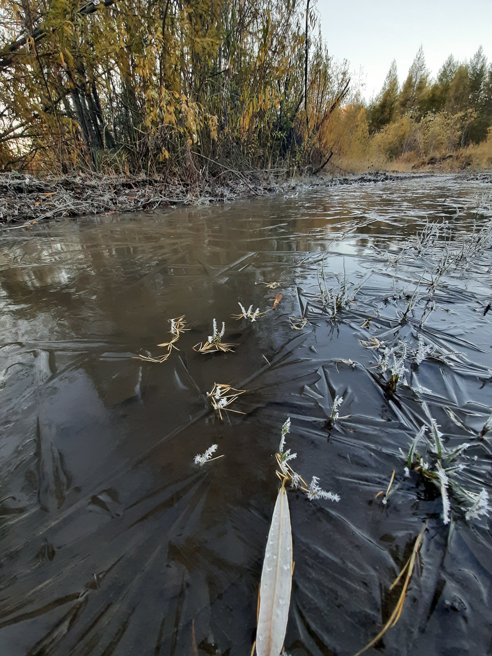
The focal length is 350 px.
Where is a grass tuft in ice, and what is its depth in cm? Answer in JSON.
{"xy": [296, 476], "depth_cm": 17.2}
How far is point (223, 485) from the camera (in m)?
0.17
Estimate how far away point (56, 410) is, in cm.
21.7
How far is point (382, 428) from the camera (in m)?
0.20
